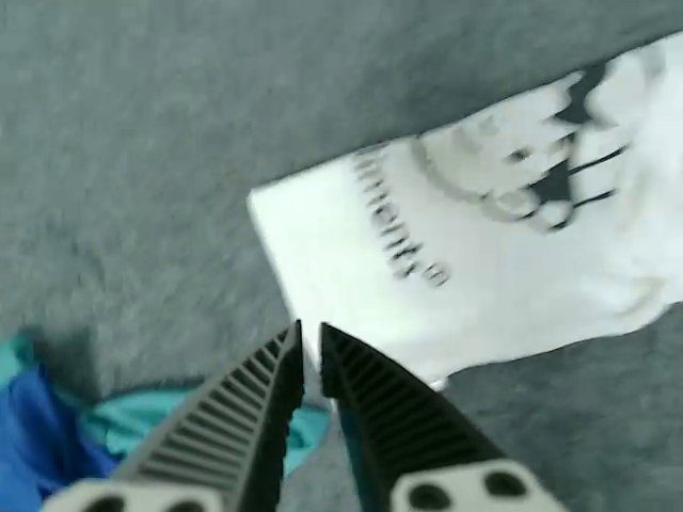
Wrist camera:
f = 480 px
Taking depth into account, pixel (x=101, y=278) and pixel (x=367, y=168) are 0.18m apart.
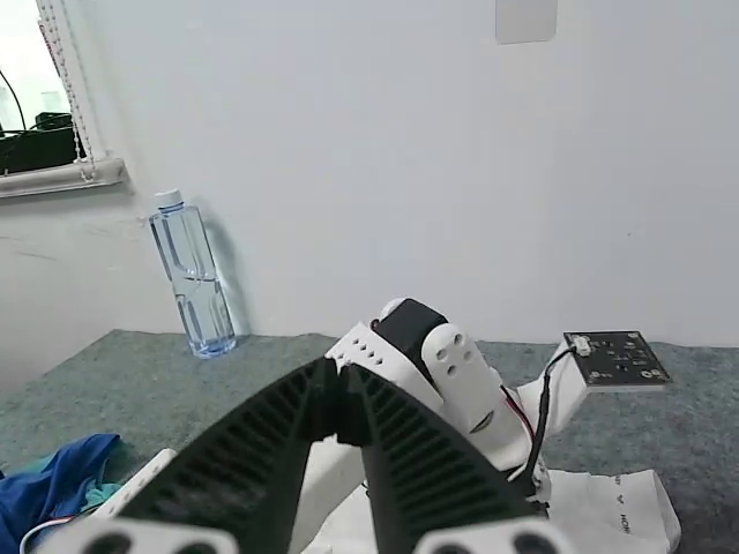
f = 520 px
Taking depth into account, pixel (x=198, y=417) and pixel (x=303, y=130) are 0.36m apart.
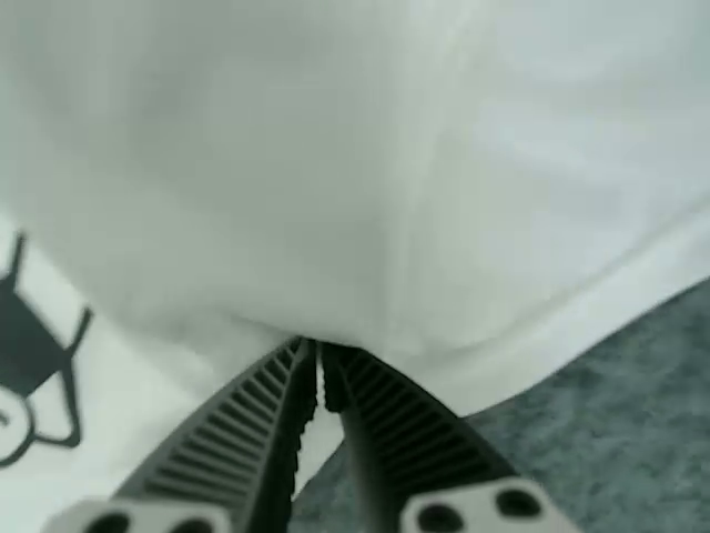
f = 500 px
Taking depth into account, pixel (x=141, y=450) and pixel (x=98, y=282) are 0.06m apart.
